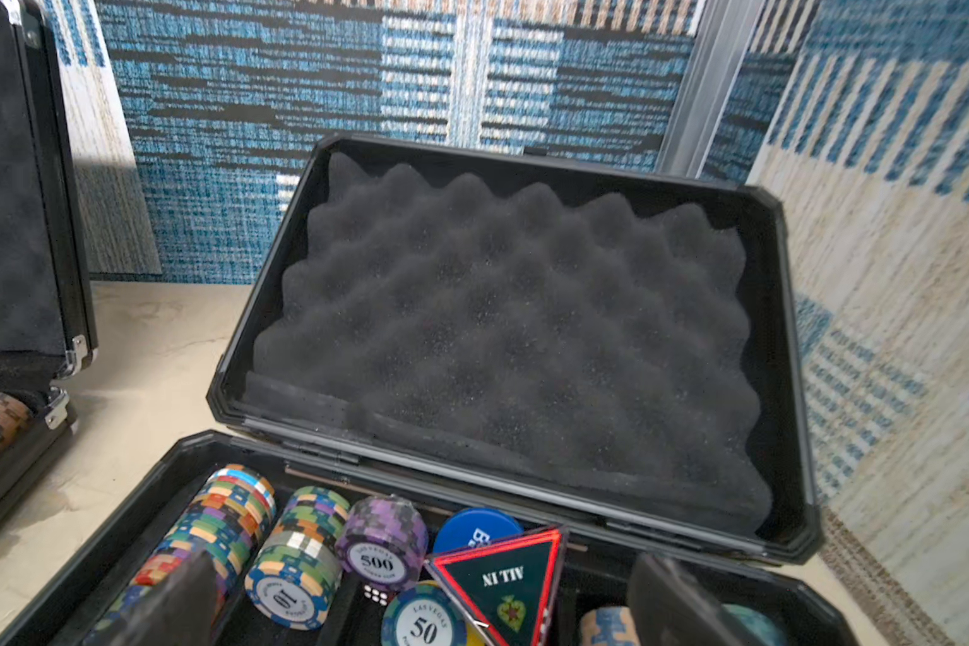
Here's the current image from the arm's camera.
Please report the distance between the fingertips and the silver latch at (56,409).
28.8 cm
